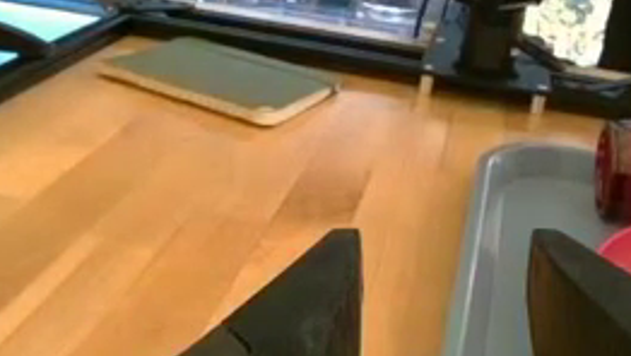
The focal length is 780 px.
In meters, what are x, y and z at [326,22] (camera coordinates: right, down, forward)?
(0.013, -0.178, 0.882)

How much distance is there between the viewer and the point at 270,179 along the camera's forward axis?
21.61 inches

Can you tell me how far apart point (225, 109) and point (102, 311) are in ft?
0.920

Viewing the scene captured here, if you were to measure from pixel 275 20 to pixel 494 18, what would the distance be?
26.0 cm

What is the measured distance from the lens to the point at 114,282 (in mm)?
422

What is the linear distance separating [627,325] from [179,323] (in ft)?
1.112

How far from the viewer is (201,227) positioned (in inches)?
18.97

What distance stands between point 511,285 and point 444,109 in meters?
0.293

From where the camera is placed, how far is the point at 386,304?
420mm

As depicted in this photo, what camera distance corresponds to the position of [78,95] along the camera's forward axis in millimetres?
658

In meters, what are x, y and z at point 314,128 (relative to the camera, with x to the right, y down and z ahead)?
(0.000, -0.041, 0.640)

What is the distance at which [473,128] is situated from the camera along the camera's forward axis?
672 mm

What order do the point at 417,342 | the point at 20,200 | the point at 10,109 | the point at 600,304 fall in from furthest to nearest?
the point at 10,109, the point at 20,200, the point at 417,342, the point at 600,304

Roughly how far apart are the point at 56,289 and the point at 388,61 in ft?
1.487

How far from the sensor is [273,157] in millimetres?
583

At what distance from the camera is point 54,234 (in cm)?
45.9

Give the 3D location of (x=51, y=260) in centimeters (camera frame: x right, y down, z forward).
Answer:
(-14.1, 4.4, 43.4)

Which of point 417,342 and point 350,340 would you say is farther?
point 417,342

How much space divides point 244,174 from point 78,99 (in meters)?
0.182

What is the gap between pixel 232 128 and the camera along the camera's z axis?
624 millimetres

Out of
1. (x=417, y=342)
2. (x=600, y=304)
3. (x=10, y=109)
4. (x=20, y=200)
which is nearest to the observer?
(x=600, y=304)

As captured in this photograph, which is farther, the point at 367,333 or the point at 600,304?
the point at 367,333
